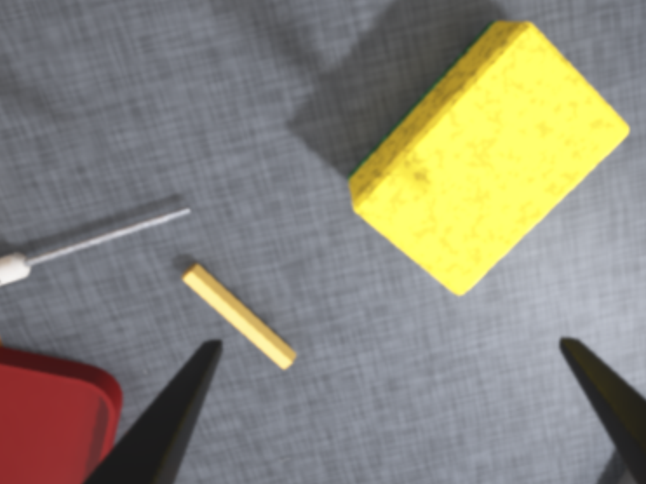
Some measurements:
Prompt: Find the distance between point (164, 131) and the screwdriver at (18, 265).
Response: 8.1 cm

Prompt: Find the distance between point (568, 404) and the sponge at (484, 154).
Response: 16.0 cm

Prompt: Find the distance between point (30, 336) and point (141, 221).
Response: 7.9 cm

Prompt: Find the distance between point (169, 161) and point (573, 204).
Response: 17.5 cm

